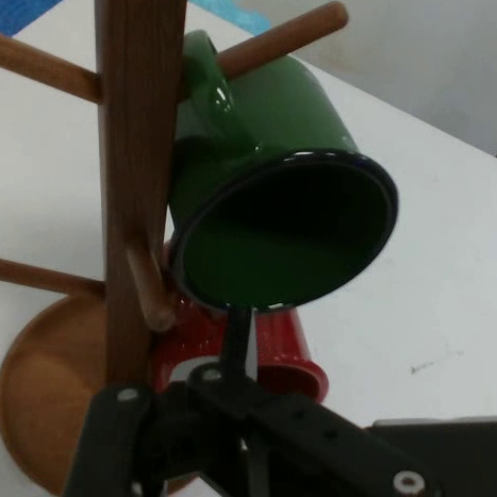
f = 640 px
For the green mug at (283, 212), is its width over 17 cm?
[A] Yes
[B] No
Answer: B
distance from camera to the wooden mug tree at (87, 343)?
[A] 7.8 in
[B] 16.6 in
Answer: B
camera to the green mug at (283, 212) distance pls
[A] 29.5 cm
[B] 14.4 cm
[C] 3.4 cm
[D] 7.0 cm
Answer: A
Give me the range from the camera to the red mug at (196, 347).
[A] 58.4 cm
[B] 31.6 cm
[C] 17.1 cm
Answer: B
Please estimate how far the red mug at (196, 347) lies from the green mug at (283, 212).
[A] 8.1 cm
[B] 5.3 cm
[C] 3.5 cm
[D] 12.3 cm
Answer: A
